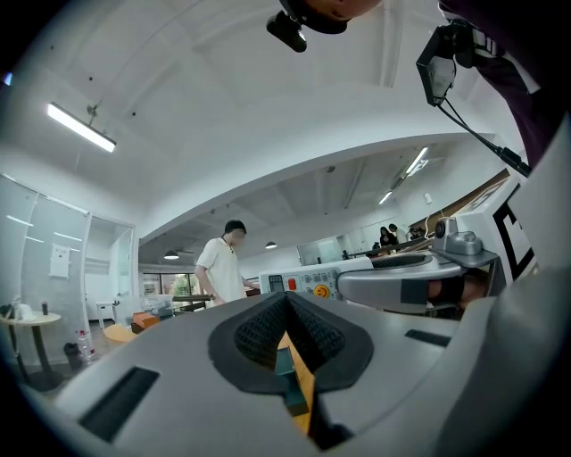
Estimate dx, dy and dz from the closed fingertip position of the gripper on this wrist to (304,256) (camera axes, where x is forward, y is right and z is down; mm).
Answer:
(6710, 937, 1435)

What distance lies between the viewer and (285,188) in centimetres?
439.7

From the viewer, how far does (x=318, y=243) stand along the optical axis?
6.87m

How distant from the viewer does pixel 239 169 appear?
1.69 metres

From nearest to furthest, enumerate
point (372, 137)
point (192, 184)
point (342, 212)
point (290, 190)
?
point (372, 137) → point (192, 184) → point (290, 190) → point (342, 212)

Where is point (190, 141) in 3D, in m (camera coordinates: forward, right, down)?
(2.173, -2.001, -1.808)

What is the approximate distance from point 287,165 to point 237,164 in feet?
2.44

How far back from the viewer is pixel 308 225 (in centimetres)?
687.9

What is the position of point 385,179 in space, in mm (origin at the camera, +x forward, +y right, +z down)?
(4838, 4272, -2067)

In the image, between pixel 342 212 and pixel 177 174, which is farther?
pixel 342 212

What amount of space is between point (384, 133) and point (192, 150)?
10.827 feet

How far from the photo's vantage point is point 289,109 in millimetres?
1785

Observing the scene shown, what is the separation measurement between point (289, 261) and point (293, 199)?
3157mm

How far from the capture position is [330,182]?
15.014 feet

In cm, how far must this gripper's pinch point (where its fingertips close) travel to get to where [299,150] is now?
173.9

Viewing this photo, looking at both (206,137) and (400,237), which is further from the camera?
(400,237)

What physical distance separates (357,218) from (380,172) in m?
2.84

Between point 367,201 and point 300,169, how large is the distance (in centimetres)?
642.1

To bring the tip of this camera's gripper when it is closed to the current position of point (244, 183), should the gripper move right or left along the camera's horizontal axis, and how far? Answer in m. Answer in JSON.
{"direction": "left", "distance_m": 0.521}

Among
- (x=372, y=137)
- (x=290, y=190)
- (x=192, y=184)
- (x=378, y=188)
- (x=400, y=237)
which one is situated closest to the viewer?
(x=372, y=137)

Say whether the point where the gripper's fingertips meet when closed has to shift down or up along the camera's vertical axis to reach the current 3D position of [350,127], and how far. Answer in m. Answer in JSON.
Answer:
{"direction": "up", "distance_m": 1.376}

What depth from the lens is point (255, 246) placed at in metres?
6.92

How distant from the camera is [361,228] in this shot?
6.55 m

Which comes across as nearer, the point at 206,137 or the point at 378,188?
the point at 206,137

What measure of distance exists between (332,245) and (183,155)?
6873mm

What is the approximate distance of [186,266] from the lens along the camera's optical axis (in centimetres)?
503.0

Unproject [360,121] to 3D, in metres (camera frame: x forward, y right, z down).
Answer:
(1.403, 1.007, -1.437)
